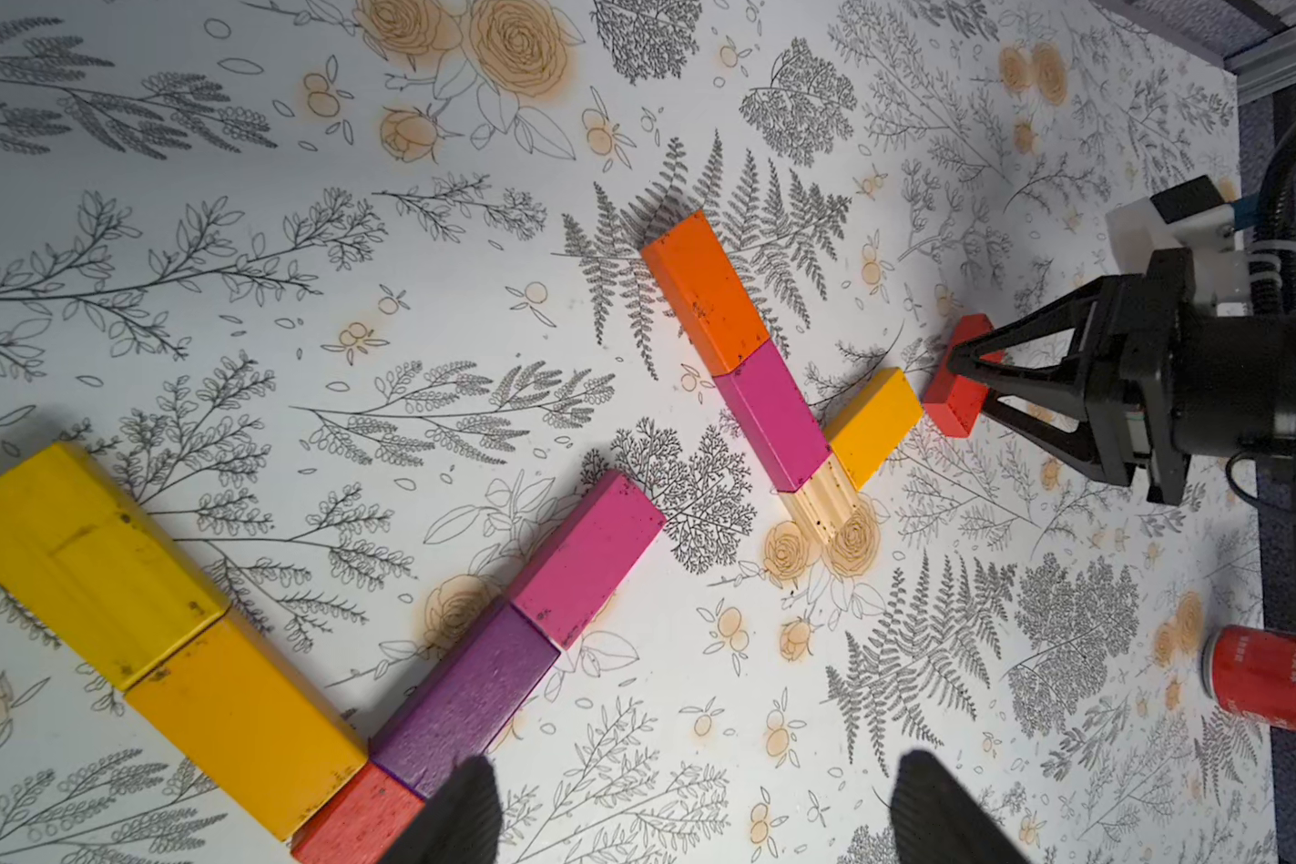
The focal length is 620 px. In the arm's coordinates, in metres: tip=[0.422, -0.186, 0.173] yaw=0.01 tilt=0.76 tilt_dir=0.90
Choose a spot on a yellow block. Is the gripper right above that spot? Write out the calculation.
Yellow block: at (52, 529)
Going straight down, the gripper lands at: (487, 623)
Error right in the picture ≈ -0.111 m
Error up in the picture ≈ 0.034 m
Picture right, in the arm's axes = (cos(yaw), sin(yaw)) = (cos(0.01), sin(0.01)) = (1.000, 0.010)
Picture up, in the arm's axes = (-sin(yaw), cos(yaw)) = (-0.010, 1.000)
Move = error right * picture right + error up * picture up = -0.111 * (1.000, 0.010) + 0.034 * (-0.010, 1.000) = (-0.111, 0.033) m
Goal = tip + move = (0.422, -0.186) + (-0.111, 0.033) = (0.311, -0.153) m
Distance to move = sqrt((-0.111)^2 + 0.033^2) = 0.116 m
Lined up (within 0.02 m)? 0.116 >= 0.02, so no
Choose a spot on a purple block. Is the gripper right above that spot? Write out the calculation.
Purple block: at (446, 722)
Going straight down, the gripper lands at: (487, 623)
Error right in the picture ≈ -0.012 m
Error up in the picture ≈ -0.029 m
Picture right, in the arm's axes = (cos(yaw), sin(yaw)) = (cos(0.01), sin(0.01)) = (1.000, 0.010)
Picture up, in the arm's axes = (-sin(yaw), cos(yaw)) = (-0.010, 1.000)
Move = error right * picture right + error up * picture up = -0.012 * (1.000, 0.010) + (-0.029) * (-0.010, 1.000) = (-0.012, -0.029) m
Goal = tip + move = (0.422, -0.186) + (-0.012, -0.029) = (0.410, -0.215) m
Distance to move = sqrt((-0.012)^2 + (-0.029)^2) = 0.031 m
Lined up (within 0.02 m)? 0.031 >= 0.02, so no
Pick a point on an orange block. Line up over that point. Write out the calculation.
Orange block: at (689, 263)
Going straight down, the gripper lands at: (487, 623)
Error right in the picture ≈ 0.077 m
Error up in the picture ≈ 0.130 m
Picture right, in the arm's axes = (cos(yaw), sin(yaw)) = (cos(0.01), sin(0.01)) = (1.000, 0.010)
Picture up, in the arm's axes = (-sin(yaw), cos(yaw)) = (-0.010, 1.000)
Move = error right * picture right + error up * picture up = 0.077 * (1.000, 0.010) + 0.130 * (-0.010, 1.000) = (0.076, 0.131) m
Goal = tip + move = (0.422, -0.186) + (0.076, 0.131) = (0.498, -0.055) m
Distance to move = sqrt(0.076^2 + 0.131^2) = 0.151 m
Already lined up (within 0.02 m)? 0.151 >= 0.02, so no
